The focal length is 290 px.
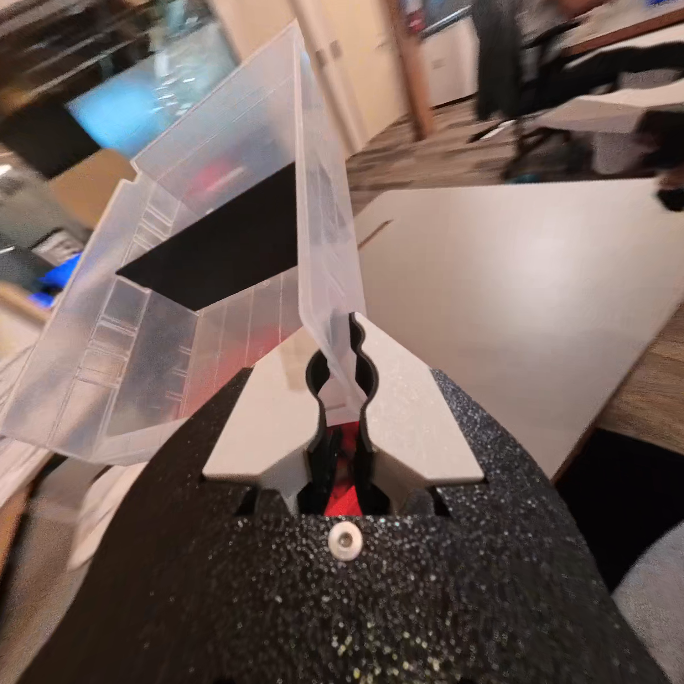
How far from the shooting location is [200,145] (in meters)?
0.28

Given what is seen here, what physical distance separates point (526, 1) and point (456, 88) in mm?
2846

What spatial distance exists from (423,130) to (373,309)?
3.67 metres

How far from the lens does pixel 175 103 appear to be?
119.72 inches

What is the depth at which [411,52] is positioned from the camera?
2836 millimetres

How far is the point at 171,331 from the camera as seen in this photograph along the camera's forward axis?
268mm

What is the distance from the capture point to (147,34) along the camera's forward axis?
2766 millimetres

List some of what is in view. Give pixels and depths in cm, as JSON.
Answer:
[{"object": "white table", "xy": [518, 296], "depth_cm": 42.9}, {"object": "translucent plastic box", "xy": [166, 351], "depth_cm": 25.8}, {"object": "black sheet", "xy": [222, 252], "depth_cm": 23.4}]

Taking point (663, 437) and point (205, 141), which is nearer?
point (205, 141)

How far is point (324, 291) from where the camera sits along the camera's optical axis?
11.8cm

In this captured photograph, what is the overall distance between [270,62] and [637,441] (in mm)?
614

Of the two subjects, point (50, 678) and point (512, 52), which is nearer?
point (50, 678)

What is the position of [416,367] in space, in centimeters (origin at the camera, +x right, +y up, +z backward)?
(2.5, -0.8, -9.7)

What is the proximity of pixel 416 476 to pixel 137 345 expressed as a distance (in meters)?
0.26

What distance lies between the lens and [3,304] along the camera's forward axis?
1.416 feet

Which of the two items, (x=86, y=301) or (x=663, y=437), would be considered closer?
(x=86, y=301)

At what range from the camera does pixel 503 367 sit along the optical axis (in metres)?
0.37

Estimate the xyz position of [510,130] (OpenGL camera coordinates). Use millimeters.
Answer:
(1468, 1843, -2497)
